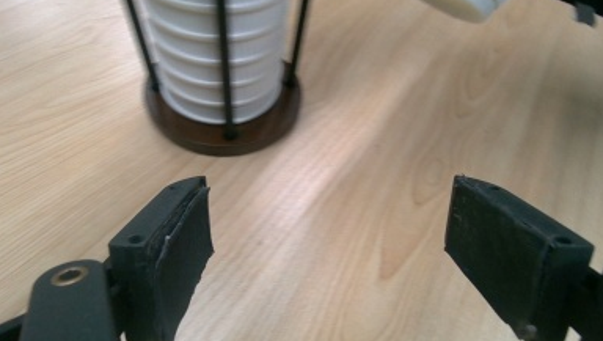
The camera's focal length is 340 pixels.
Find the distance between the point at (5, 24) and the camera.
Looks like 0.256m.
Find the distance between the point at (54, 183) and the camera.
Looks like 0.186m.
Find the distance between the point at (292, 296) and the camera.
Looks like 0.170m.
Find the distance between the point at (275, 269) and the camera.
Looks like 0.177m.
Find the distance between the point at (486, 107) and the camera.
Looks like 0.283m.
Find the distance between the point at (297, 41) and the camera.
Looks like 0.215m.
